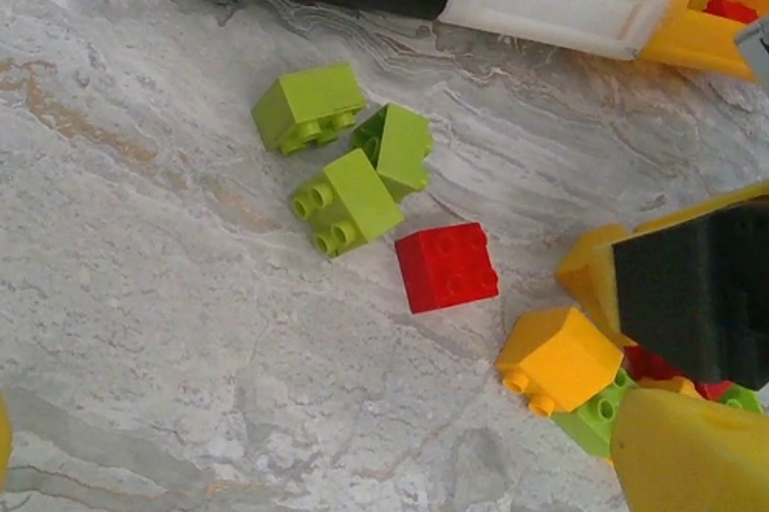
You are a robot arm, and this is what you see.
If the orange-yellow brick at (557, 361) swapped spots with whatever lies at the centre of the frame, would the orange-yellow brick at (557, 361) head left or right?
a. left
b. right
a.
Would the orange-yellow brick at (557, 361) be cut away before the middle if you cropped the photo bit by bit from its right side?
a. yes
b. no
a.
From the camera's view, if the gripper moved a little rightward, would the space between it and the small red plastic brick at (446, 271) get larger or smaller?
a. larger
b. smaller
b.
